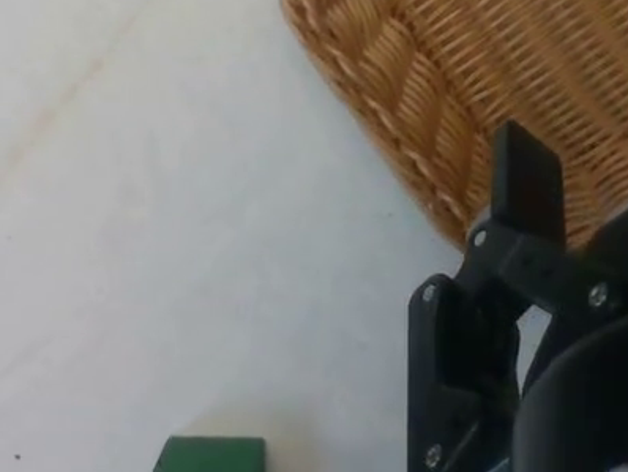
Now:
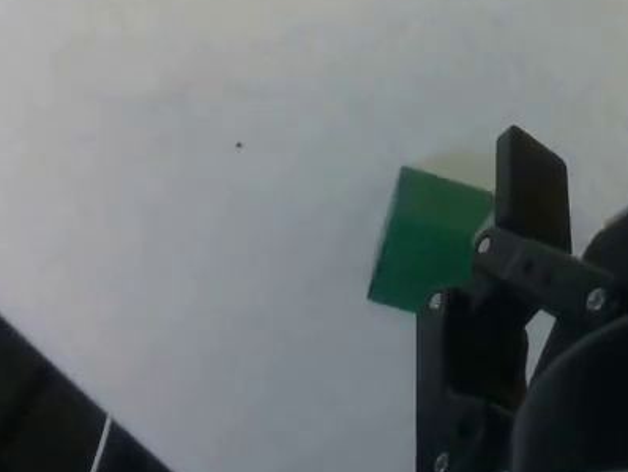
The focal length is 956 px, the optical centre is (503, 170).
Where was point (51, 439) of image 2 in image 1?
out of view
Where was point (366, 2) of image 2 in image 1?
[79, 308]
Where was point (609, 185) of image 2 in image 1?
[365, 402]
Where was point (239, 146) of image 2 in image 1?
[16, 458]
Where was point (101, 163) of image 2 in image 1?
out of view
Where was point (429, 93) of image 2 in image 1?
[167, 368]
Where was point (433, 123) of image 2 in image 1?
[180, 393]
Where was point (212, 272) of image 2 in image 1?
out of view
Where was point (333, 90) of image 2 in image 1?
[80, 389]
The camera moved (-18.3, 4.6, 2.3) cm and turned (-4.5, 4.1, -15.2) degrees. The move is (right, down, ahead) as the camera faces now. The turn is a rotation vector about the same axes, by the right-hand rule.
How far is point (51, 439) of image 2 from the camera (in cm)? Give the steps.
Same point in image 1: out of view, so can't triangulate
Depth by eye ≈ 149.1 cm
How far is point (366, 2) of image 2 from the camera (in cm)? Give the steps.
Same point in image 1: (79, 308)
Lens distortion: small
Corrected for the turn = (79, 308) rotated by (4.5, -4.1, 15.2) degrees = (-16, 108)
Disparity in x = -16 - 366 = -382 px
Pixels from centre = -16 - 503 = -519 px
Depth = (focal length × move right - pixels from centre × move ahead) / disparity = (956 × (-18.3) - (-519) × 2.3) / (-382) = (-17494.8 - (-1193.7)) / (-382) = -16301.1 / (-382) = 42.7 cm
